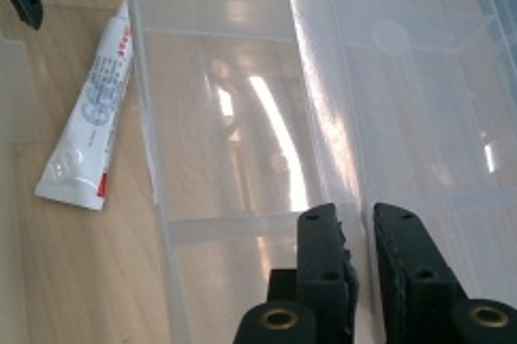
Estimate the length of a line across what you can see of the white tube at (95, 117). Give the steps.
True size ≈ 11.7 cm
Edges: (67, 201), (128, 20)
Size in pixels = √((128 - 67)² + (201 - 20)²) = 191 px
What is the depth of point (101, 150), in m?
0.264
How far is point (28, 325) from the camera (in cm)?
23.6
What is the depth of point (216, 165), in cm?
29.7
